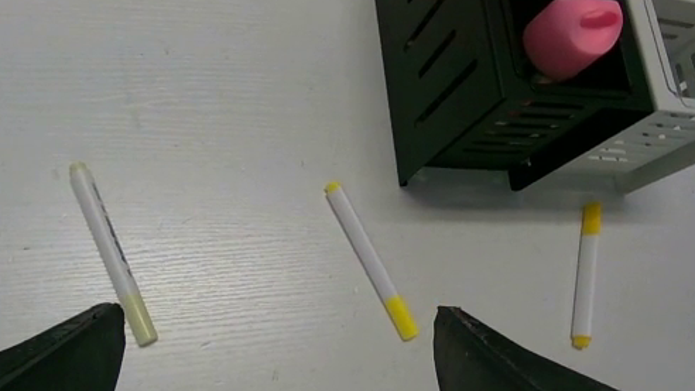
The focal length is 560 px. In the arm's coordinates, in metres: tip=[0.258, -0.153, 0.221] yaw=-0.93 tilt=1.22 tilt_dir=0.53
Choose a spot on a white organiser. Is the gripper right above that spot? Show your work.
White organiser: pixel (684, 6)
Going straight down, the gripper lands at: (185, 383)
Offset right in the image ≈ 0.297 m
Offset up in the image ≈ 0.245 m
Image right, in the arm's axes = (cos(yaw), sin(yaw)) = (cos(-0.93), sin(-0.93)) = (0.598, -0.802)
Image up, in the arm's axes = (-sin(yaw), cos(yaw)) = (0.802, 0.598)
Move = offset right × image right + offset up × image up = 0.297 × (0.598, -0.802) + 0.245 × (0.802, 0.598) = (0.374, -0.092) m
Target = tip + move = (0.258, -0.153) + (0.374, -0.092) = (0.632, -0.245) m
Length of the move = √(0.374² + (-0.092)²) = 0.385 m
Lined up (within 0.02 m)? 0.385 ≥ 0.02, so no
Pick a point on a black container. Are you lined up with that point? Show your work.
Black container: pixel (471, 107)
Going straight down, the gripper lands at: (185, 383)
Offset right in the image ≈ 0.144 m
Offset up in the image ≈ 0.155 m
Image right, in the arm's axes = (cos(yaw), sin(yaw)) = (cos(-0.93), sin(-0.93)) = (0.598, -0.802)
Image up, in the arm's axes = (-sin(yaw), cos(yaw)) = (0.802, 0.598)
Move = offset right × image right + offset up × image up = 0.144 × (0.598, -0.802) + 0.155 × (0.802, 0.598) = (0.210, -0.023) m
Target = tip + move = (0.258, -0.153) + (0.210, -0.023) = (0.468, -0.176) m
Length of the move = √(0.210² + (-0.023)²) = 0.211 m
Lined up (within 0.02 m)? 0.211 ≥ 0.02, so no
